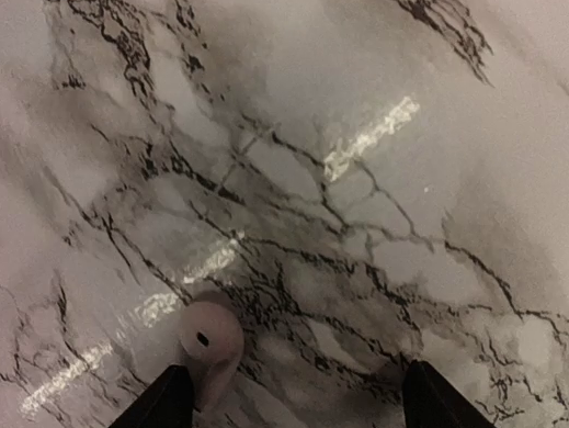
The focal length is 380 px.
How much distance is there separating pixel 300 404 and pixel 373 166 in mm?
69

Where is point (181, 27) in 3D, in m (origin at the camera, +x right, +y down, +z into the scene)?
(-0.027, -0.048, 0.089)

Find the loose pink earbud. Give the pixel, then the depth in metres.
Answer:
(209, 341), 0.094 metres

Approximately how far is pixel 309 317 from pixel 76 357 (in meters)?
0.072

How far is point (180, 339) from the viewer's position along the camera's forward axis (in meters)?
0.097

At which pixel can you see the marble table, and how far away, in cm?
[450, 153], 9.1 cm

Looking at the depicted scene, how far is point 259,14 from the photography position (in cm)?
8.8

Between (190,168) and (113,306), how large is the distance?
0.045m

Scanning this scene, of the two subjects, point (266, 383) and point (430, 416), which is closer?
point (430, 416)

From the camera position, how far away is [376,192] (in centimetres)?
9.2

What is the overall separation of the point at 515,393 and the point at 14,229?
16.5cm

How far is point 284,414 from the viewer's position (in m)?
0.099

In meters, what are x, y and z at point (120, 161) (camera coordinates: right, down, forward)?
(-0.043, -0.013, 0.092)

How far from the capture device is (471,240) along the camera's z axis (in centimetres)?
9.3

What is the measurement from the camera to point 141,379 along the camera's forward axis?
0.323ft

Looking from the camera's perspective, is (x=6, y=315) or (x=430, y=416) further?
(x=6, y=315)

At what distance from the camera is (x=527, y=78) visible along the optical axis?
0.088m

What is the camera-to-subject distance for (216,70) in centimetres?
9.0
